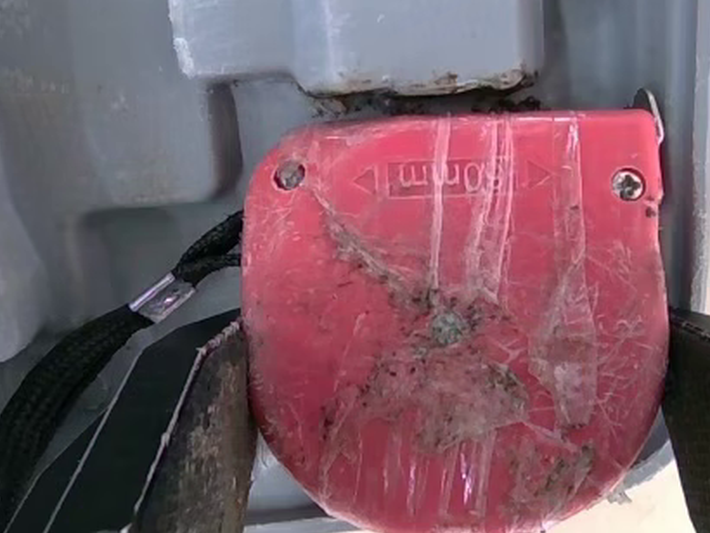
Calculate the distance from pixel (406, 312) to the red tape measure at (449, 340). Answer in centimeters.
Estimated: 0.7 centimeters.

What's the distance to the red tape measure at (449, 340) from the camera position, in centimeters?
I'd say 8.6 centimeters.

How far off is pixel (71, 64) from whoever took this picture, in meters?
Looks like 0.098 meters.

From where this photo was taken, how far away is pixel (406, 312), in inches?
It's 3.4 inches away.

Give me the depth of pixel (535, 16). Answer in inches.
Depth: 3.6 inches.

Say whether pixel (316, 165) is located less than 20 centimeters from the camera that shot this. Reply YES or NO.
YES.

